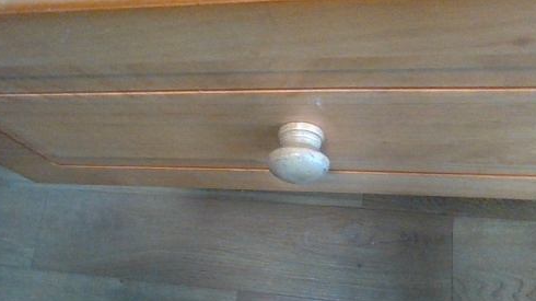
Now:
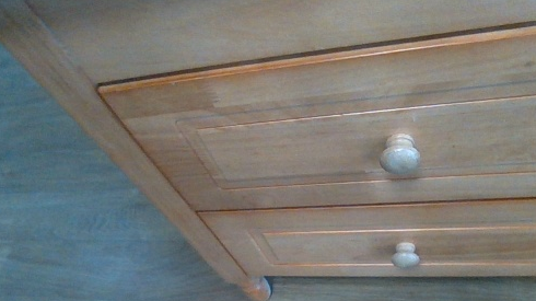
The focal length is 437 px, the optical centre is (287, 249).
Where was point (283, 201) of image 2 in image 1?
out of view
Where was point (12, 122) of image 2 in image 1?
out of view
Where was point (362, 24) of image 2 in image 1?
out of view
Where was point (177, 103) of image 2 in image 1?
out of view
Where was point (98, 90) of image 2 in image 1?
out of view
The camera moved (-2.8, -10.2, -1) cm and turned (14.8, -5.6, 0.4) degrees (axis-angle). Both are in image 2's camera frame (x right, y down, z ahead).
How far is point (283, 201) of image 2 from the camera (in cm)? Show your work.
In image 1: out of view, so can't triangulate
Estimated depth ≈ 36.5 cm
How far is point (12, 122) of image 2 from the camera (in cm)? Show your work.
In image 1: out of view, so can't triangulate
Estimated depth ≈ 100.9 cm
